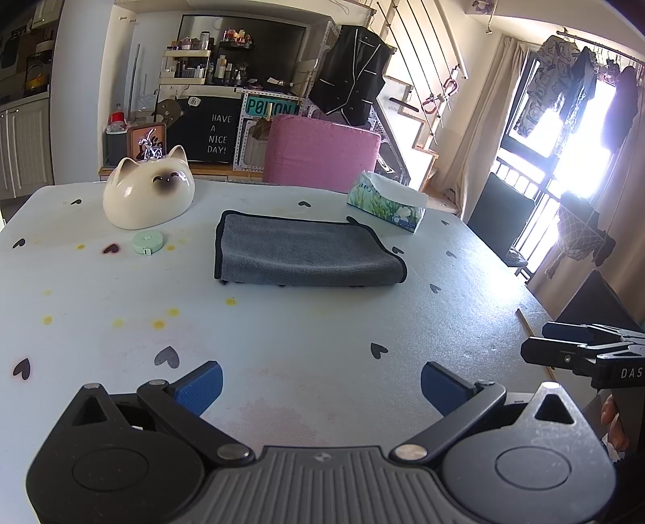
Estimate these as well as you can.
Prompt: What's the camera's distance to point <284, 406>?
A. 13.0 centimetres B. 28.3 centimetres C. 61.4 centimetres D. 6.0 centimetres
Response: B

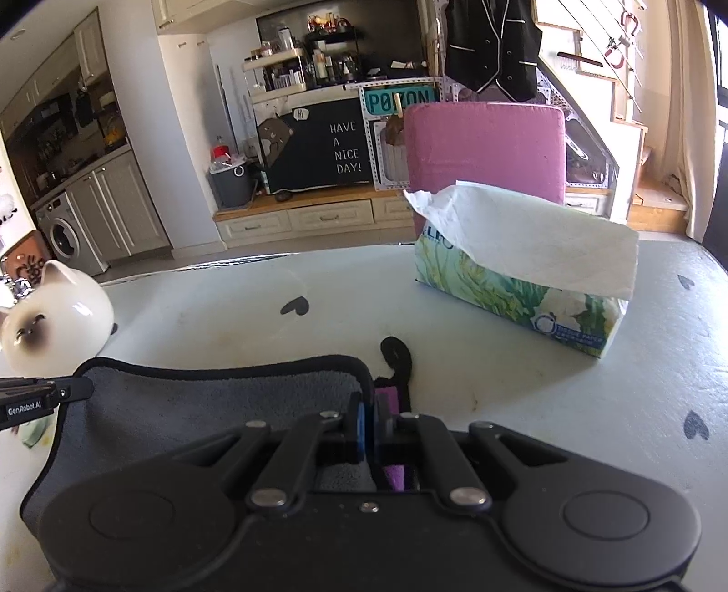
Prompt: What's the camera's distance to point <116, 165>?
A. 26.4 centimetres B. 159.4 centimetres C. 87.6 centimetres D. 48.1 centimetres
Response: B

